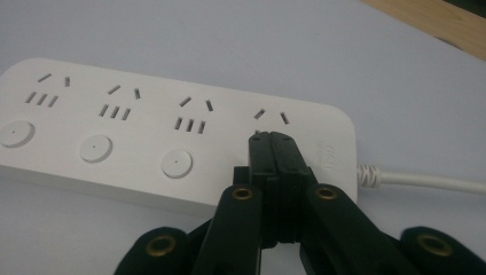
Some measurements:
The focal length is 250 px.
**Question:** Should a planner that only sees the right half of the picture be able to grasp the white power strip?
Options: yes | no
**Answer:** no

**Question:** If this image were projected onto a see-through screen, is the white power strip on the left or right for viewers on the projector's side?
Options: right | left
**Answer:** left

